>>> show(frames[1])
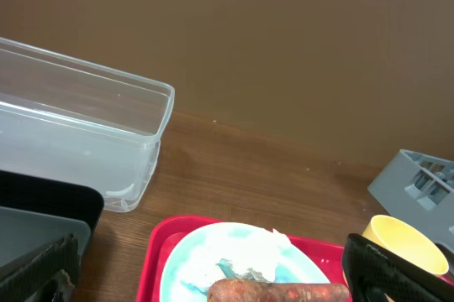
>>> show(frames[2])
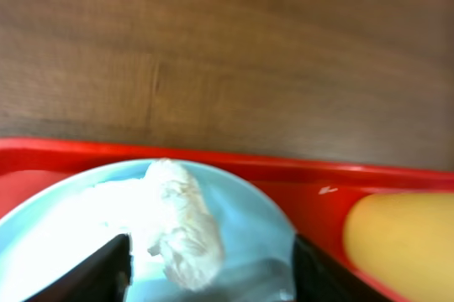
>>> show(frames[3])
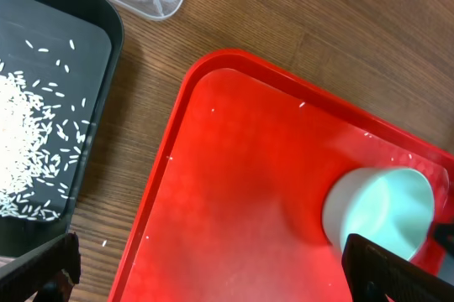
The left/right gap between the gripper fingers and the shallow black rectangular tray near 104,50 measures 0.086 m left.
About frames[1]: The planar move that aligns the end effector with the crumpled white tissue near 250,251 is 0.045 m right and 0.171 m down.
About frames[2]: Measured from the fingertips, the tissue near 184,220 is 0.015 m away.
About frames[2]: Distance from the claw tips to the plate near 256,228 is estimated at 0.059 m.
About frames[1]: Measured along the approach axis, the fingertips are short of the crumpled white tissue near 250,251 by 0.163 m.
